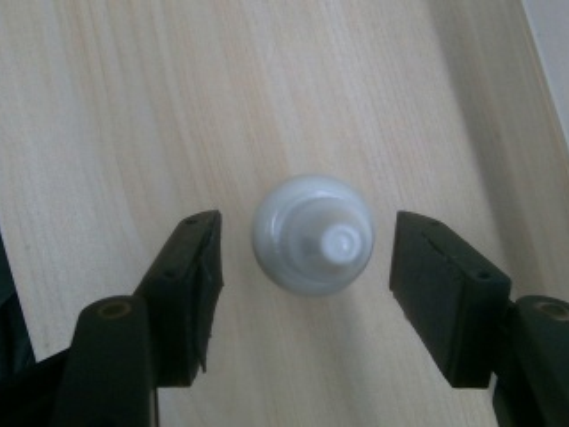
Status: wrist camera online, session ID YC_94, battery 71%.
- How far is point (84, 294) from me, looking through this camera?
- The depth is 13.6 centimeters.
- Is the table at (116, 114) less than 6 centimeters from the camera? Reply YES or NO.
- NO
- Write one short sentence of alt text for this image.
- A pale, round-based object with a narrow tip sits between two black gripper fingers, seen from above.
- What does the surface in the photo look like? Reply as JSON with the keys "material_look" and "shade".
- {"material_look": "wood grain", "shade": "light"}
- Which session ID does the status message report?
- YC_94
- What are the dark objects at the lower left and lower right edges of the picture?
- The gripper's black fingers
